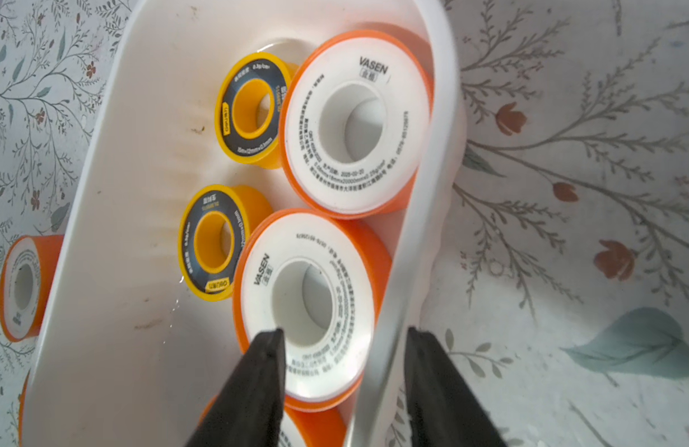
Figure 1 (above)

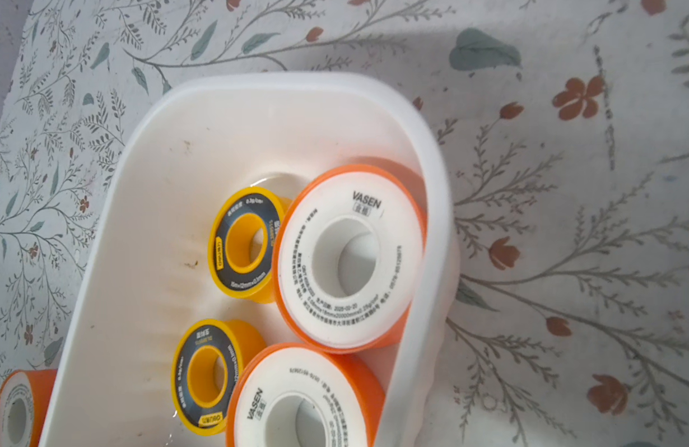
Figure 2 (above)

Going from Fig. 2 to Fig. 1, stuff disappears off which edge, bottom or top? top
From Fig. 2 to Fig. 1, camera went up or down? down
